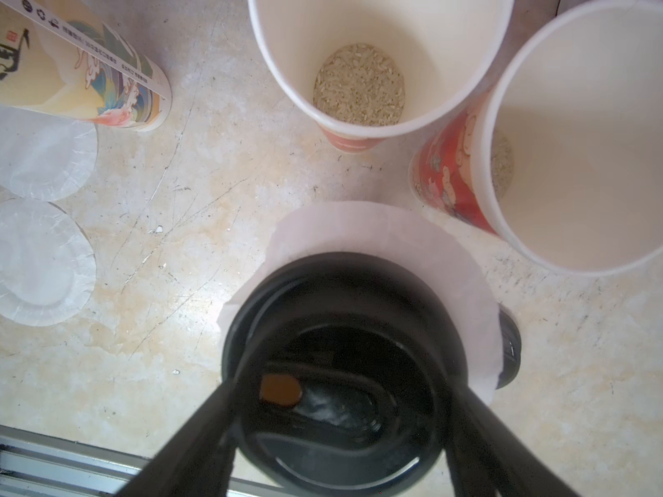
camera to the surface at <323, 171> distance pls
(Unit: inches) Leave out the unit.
10.4
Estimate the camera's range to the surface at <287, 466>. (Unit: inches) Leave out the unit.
3.8
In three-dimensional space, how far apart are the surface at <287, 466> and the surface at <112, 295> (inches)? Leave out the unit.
11.2
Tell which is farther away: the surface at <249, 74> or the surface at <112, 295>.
surface at <112, 295>
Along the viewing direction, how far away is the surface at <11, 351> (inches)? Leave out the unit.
11.9
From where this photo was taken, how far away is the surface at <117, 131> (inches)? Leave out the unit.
10.3
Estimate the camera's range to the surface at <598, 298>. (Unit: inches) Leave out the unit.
11.0
